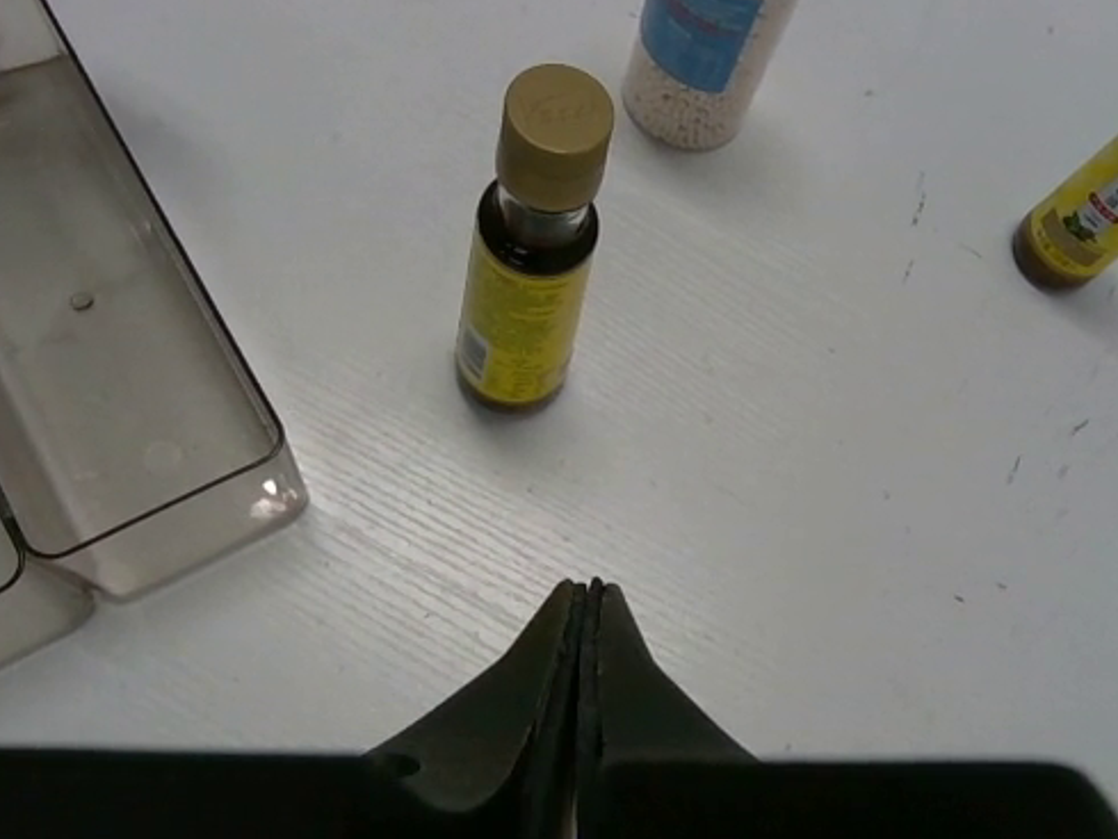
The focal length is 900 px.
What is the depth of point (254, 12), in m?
0.39
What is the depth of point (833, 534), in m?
0.37
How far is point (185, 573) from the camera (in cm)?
31.5
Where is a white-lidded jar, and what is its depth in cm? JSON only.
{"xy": [719, 1], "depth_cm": 33.6}
